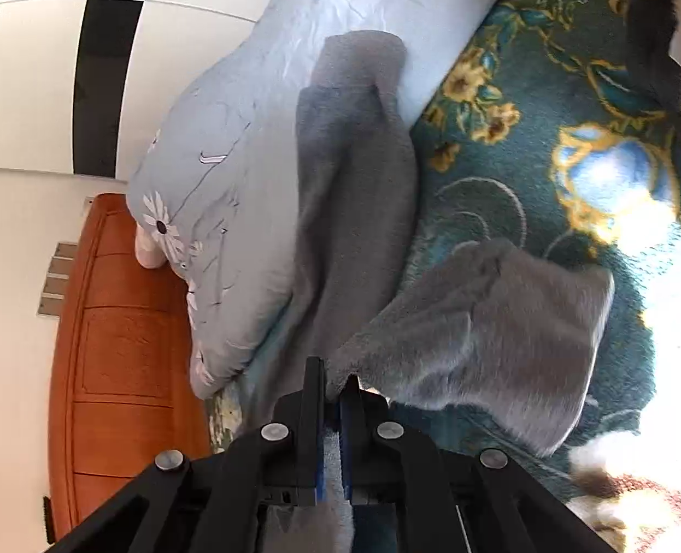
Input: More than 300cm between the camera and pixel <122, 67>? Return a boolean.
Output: false
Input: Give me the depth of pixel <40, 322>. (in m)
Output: 0.983m
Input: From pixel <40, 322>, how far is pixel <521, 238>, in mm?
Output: 1600mm
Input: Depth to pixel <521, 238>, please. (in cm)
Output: 16.6cm
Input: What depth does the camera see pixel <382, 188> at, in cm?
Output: 25.2cm
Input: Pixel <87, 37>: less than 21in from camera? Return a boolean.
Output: false
